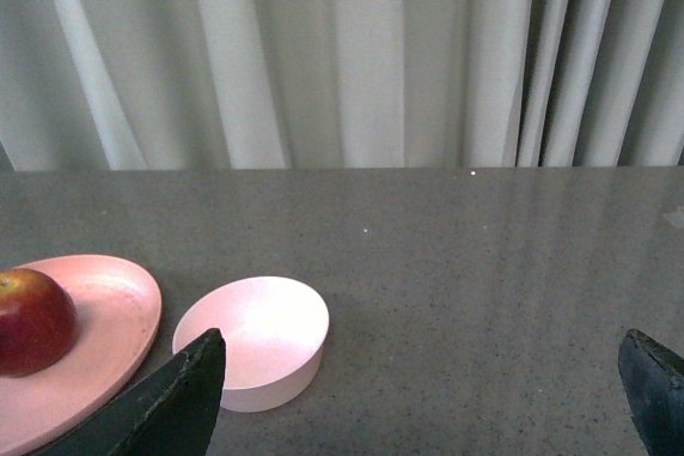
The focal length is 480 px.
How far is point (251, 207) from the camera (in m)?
0.62
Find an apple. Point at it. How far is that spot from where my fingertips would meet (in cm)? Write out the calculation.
Where the fingertips would meet: at (420, 342), depth ≈ 10.0 cm
Apple: at (38, 314), depth ≈ 37.1 cm
Forward = object depth - fingertip depth = 37.1 - 10.0 = 27.1 cm
Right of the fingertips ≈ -27.9 cm
Down from the fingertips ≈ 3.9 cm
Straight-line distance = sqrt(forward^2 + right^2 + down^2) = sqrt(27.1^2 + (-27.9)^2 + 3.9^2) = 39.1 cm
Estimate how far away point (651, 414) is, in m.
0.09
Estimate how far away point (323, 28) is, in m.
0.62
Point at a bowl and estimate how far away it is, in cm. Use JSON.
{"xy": [272, 318], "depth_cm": 43.0}
